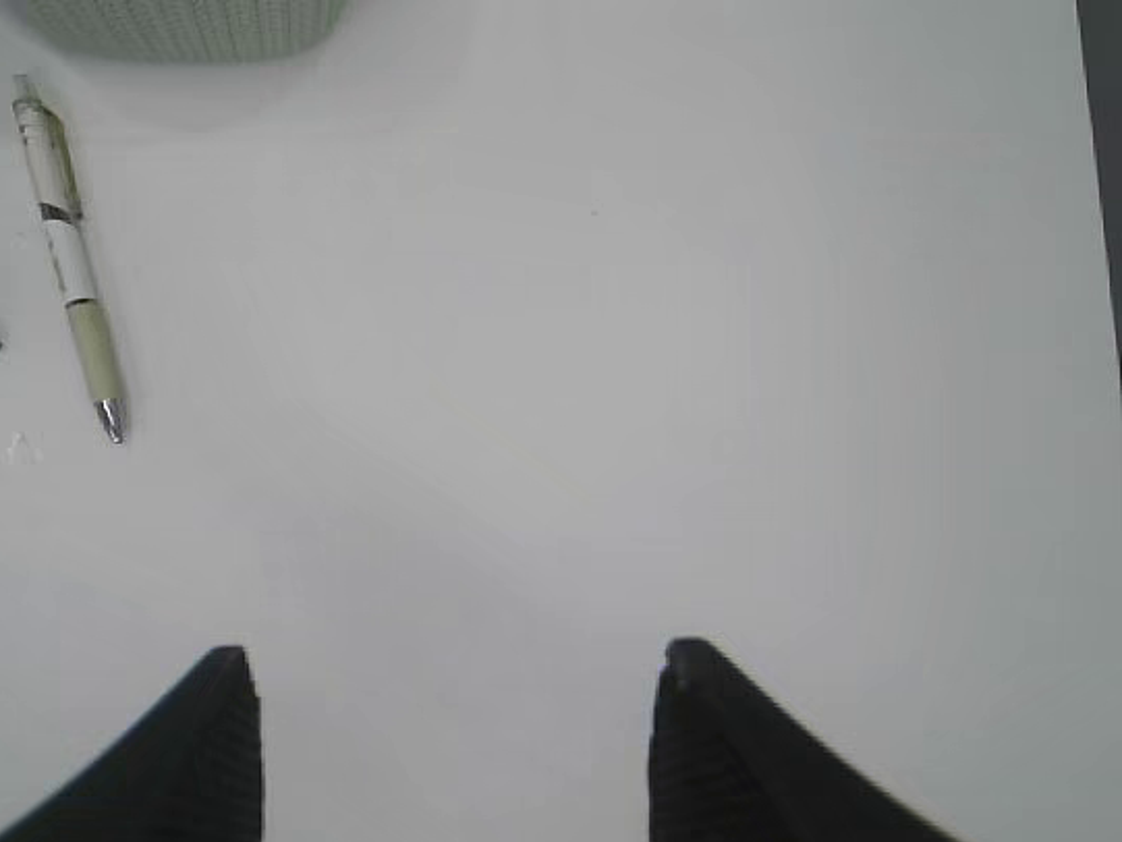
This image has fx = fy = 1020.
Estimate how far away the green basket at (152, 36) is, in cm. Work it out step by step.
Real size: about 10.9 cm
Edges: (38, 31), (330, 31)
Apparent size = 330 - 38 = 292 px
Distance from the camera = focal length * real size / apparent size = 1020 * 10.9 / 292 = 38.1 cm
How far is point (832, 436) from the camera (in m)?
0.419
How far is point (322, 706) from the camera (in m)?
0.386
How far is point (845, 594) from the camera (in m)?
0.411
